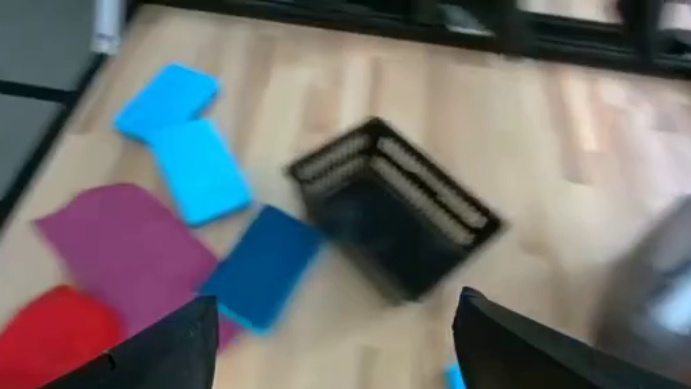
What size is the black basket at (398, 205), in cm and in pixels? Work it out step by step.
Actual size ~ 15.5 cm
Edge pixels: (325, 143), (454, 267)
Size in pixels = sqrt((454 - 325)**2 + (267 - 143)**2) = 179 px
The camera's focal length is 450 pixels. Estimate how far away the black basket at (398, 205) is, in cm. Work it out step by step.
Distance from the camera = focal length * actual size / size in pixels = 450 * 15.5 / 179 = 39.0 cm
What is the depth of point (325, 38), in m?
0.55
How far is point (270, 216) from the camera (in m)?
0.39
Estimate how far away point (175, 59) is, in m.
0.52
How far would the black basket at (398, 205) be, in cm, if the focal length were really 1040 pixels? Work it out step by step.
Distance from the camera = focal length * actual size / size in pixels = 1040 * 15.5 / 179 = 90.1 cm
